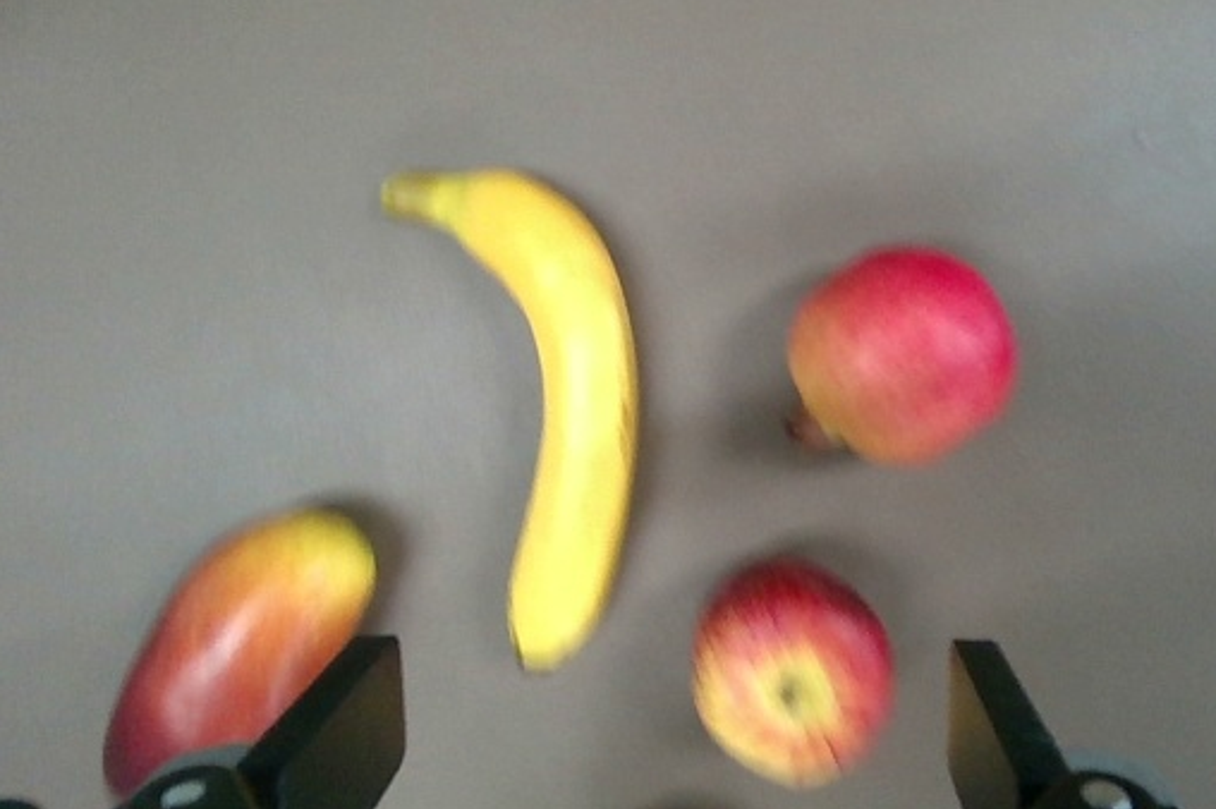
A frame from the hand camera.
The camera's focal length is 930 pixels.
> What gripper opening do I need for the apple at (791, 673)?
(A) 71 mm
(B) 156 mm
A
